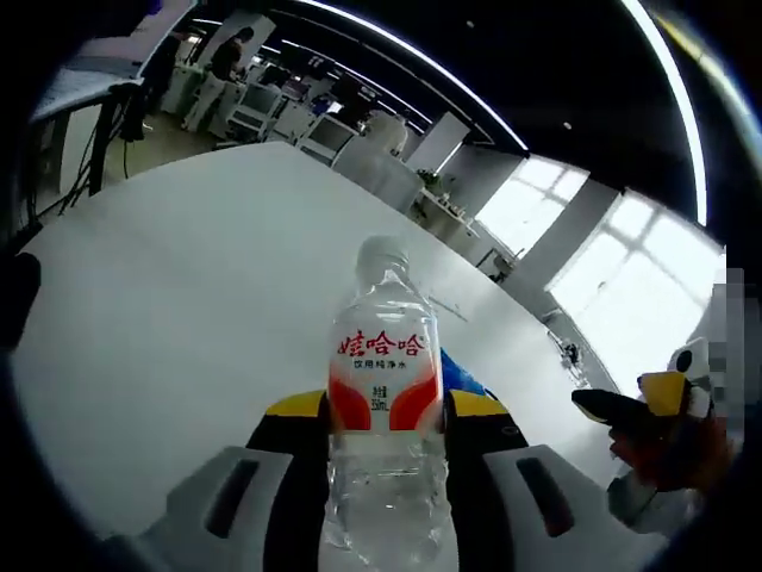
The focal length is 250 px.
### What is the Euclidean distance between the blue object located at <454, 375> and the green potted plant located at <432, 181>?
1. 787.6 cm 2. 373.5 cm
2

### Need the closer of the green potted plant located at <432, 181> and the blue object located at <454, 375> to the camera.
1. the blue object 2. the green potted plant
1

